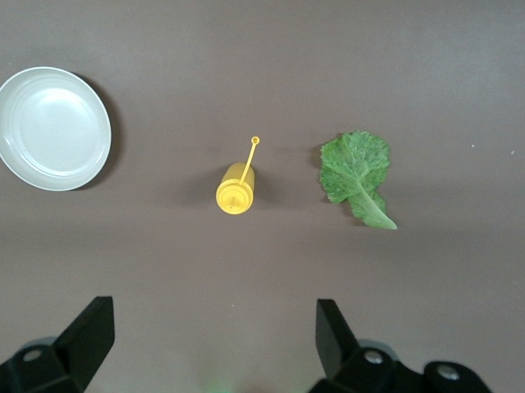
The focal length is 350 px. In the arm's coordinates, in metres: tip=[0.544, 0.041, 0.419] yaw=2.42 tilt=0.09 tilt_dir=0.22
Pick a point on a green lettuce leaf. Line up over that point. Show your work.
Green lettuce leaf: at (355, 157)
Where the gripper would land: (241, 188)
Error right in the picture ≈ 0.175 m
Error up in the picture ≈ 0.022 m
Picture right, in the arm's axes = (cos(yaw), sin(yaw)) = (cos(2.42), sin(2.42)) = (-0.751, 0.661)
Picture up, in the arm's axes = (-sin(yaw), cos(yaw)) = (-0.661, -0.751)
Move = error right × picture right + error up × picture up = 0.175 × (-0.751, 0.661) + 0.022 × (-0.661, -0.751) = (-0.146, 0.099) m
Target = tip + move = (0.544, 0.041) + (-0.146, 0.099) = (0.398, 0.140) m
Distance to move = √((-0.146)² + 0.099²) = 0.176 m
Lined up to begin with (within 0.02 m)? 0.176 ≥ 0.02, so no
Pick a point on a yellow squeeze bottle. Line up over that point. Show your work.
Yellow squeeze bottle: at (235, 190)
Where the gripper would land: (241, 188)
Error right in the picture ≈ -0.007 m
Error up in the picture ≈ -0.002 m
Picture right, in the arm's axes = (cos(yaw), sin(yaw)) = (cos(2.42), sin(2.42)) = (-0.751, 0.661)
Picture up, in the arm's axes = (-sin(yaw), cos(yaw)) = (-0.661, -0.751)
Move = error right × picture right + error up × picture up = -0.007 × (-0.751, 0.661) + (-0.002) × (-0.661, -0.751) = (0.007, -0.003) m
Target = tip + move = (0.544, 0.041) + (0.007, -0.003) = (0.551, 0.038) m
Distance to move = √(0.007² + (-0.003)²) = 0.008 m
Lined up to begin with (within 0.02 m)? 0.008 < 0.02, so yes
